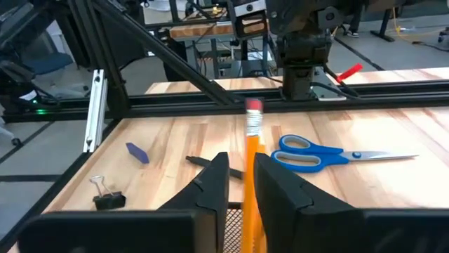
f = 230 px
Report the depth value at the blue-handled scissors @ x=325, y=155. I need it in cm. Approximately 31.3 cm.
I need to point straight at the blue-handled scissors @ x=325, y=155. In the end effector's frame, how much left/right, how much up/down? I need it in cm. 12.9 cm to the right and 9.4 cm down.
